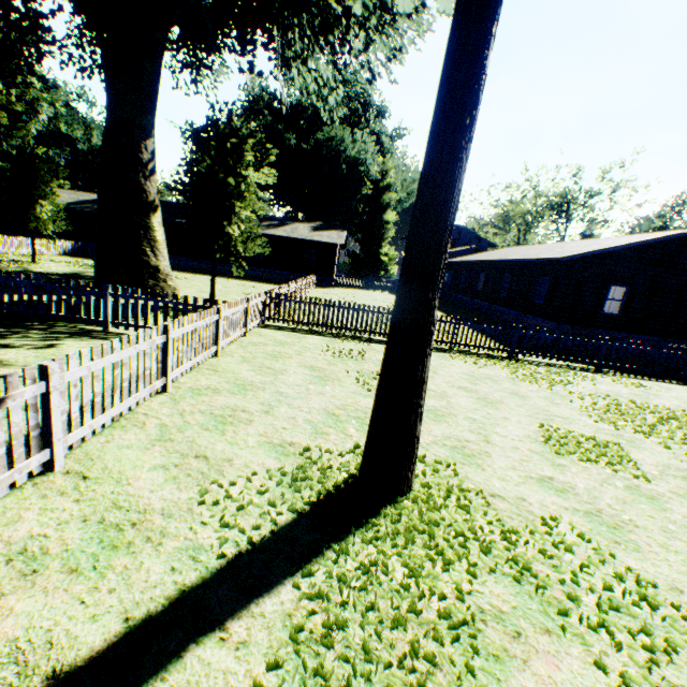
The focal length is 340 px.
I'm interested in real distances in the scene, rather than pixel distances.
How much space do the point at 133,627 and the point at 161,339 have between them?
439 centimetres

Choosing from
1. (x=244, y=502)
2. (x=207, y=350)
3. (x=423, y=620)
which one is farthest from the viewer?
(x=207, y=350)

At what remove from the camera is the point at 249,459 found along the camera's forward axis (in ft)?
15.4

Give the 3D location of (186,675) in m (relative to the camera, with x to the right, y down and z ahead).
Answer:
(-1.04, 2.20, 2.27)

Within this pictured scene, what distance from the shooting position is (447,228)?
3.63m

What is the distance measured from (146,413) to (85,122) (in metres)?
63.0

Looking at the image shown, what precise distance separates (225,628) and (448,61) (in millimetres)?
5205

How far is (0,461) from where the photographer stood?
3.35 meters

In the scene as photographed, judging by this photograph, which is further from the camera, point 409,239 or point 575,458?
point 575,458

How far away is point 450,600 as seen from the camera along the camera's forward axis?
3.06m

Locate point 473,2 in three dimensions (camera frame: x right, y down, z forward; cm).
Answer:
(115, -302, 304)

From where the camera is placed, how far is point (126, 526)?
3355 millimetres

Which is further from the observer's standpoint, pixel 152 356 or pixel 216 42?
pixel 216 42

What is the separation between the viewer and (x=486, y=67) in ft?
10.7

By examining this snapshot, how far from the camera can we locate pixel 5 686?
6.88 ft

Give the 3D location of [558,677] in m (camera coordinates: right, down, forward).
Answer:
(1.61, 2.49, 2.56)

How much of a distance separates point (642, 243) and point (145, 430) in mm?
22771

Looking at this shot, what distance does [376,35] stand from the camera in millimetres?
14242

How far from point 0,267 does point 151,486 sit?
975 inches

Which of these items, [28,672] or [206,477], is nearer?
[28,672]

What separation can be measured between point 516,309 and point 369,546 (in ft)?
78.0

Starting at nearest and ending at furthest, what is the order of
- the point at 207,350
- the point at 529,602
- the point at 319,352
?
the point at 529,602 → the point at 207,350 → the point at 319,352

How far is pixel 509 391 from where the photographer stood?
9344mm
